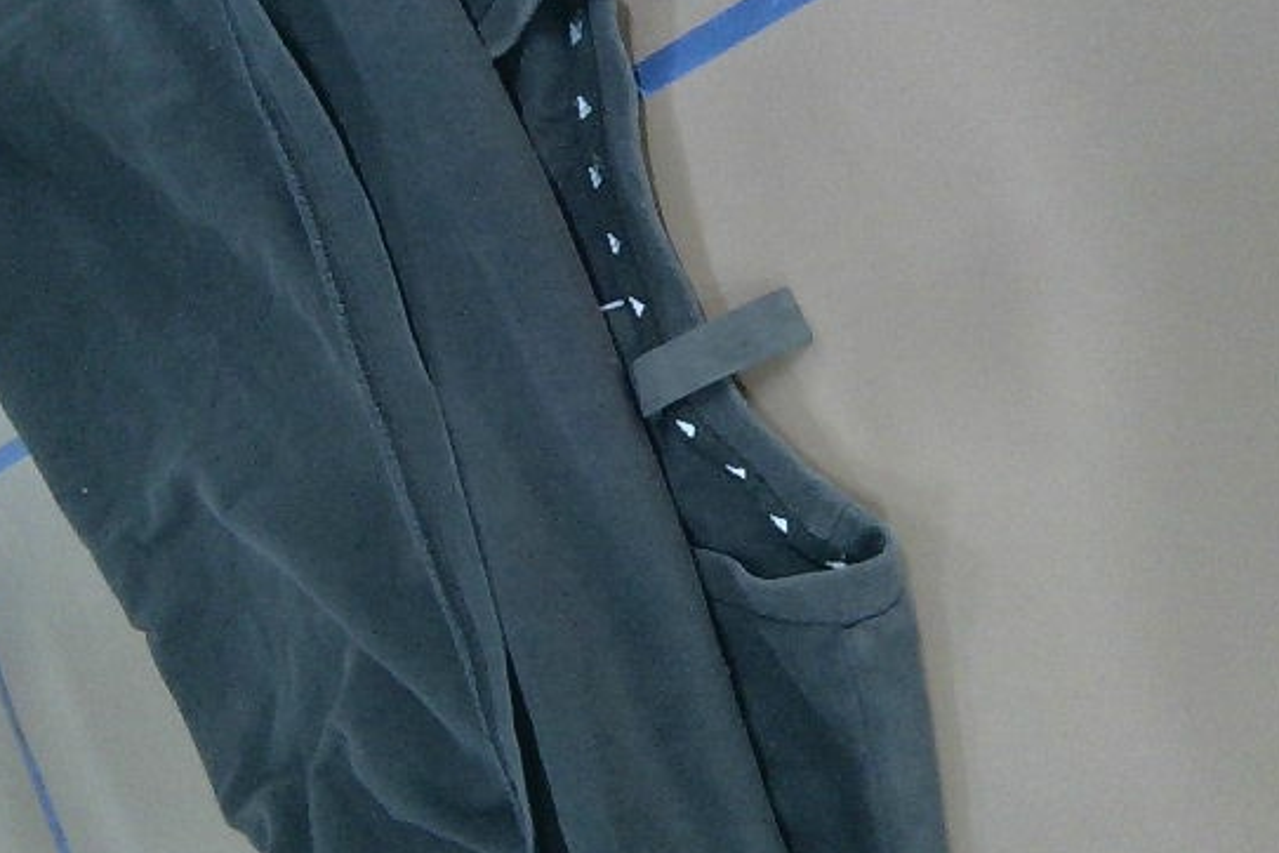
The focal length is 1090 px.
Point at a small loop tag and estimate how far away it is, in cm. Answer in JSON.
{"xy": [717, 347], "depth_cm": 30.3}
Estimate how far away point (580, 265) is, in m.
0.32
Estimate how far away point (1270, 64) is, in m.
0.23
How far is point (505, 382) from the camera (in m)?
0.32
